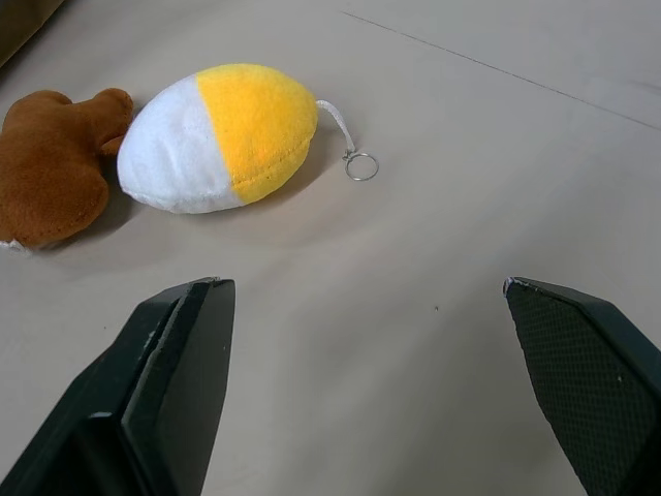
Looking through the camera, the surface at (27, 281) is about 200 millimeters away.
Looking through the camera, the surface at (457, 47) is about 246 millimeters away.
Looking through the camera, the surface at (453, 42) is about 248 millimeters away.
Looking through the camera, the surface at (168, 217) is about 207 millimeters away.
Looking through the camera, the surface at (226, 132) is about 169 millimeters away.
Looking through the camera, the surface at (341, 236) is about 191 millimeters away.
